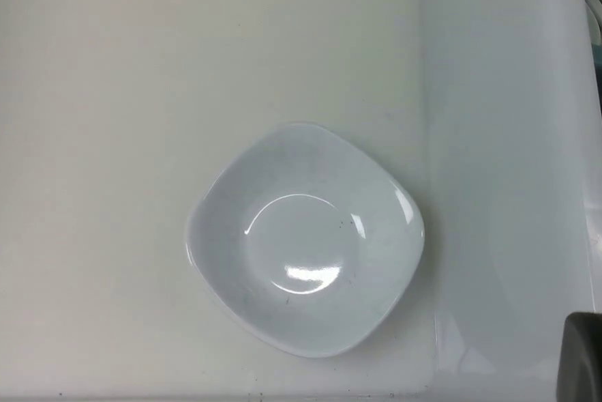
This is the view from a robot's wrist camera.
Q: Teleop here, how wide is the dish at pixel (x=307, y=223) so I can set the jaws? Answer in inches. Answer in JSON.
A: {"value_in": 5.4}
